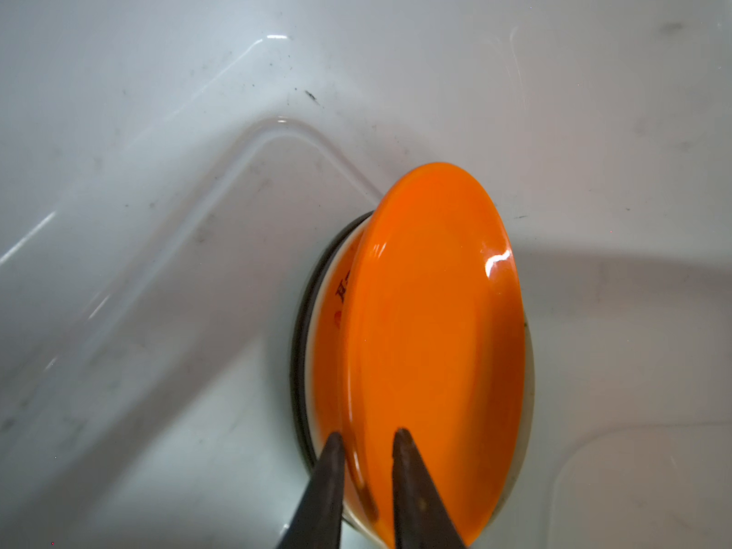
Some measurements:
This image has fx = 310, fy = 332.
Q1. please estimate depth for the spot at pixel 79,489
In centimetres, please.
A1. Around 9.3 centimetres

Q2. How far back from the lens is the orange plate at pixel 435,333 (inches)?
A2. Around 5.9 inches

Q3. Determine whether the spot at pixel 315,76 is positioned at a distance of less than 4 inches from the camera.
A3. No

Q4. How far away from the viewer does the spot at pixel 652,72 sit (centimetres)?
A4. Around 11.8 centimetres

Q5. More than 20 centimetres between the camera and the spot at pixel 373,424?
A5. No

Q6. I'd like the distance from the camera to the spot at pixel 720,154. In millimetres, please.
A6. Around 132 millimetres

